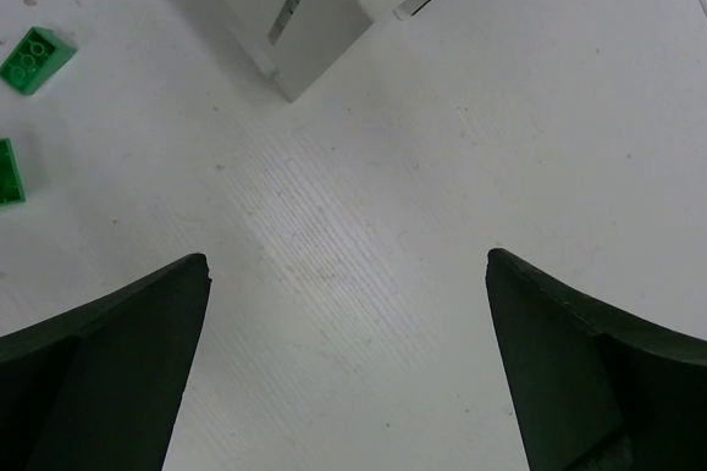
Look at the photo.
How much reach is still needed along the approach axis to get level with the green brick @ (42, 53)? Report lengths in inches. 5.2 inches
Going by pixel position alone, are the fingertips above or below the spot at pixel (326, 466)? above
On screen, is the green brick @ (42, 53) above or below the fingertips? above
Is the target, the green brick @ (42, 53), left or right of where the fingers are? left
